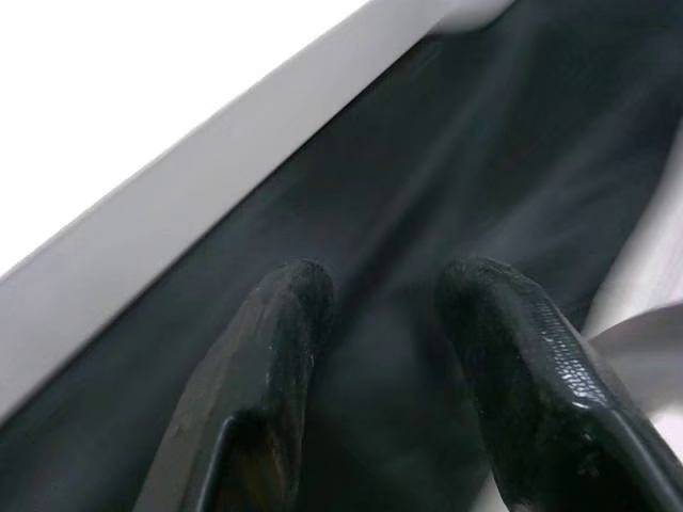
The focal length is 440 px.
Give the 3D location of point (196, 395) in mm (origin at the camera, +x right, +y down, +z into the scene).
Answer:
(-21, 20, 60)

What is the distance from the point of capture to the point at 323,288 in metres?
0.100

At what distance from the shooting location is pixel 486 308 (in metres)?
0.077

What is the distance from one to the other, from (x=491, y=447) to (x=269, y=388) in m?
0.043

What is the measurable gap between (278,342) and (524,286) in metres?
0.040

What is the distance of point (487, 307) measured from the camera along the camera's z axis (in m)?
0.076

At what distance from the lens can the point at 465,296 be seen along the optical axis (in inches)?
2.98

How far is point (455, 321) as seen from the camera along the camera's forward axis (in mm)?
87

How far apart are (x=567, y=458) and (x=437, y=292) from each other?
5.1 cm

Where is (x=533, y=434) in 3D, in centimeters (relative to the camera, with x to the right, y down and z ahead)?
(2.6, 2.6, 6.2)

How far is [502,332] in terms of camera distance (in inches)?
2.86

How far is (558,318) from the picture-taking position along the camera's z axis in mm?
62

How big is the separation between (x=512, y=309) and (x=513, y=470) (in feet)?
0.085

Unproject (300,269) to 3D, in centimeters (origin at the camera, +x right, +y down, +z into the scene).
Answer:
(-0.9, 0.3, 8.6)

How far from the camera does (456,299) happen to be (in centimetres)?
7.9

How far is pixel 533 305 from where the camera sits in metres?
0.064
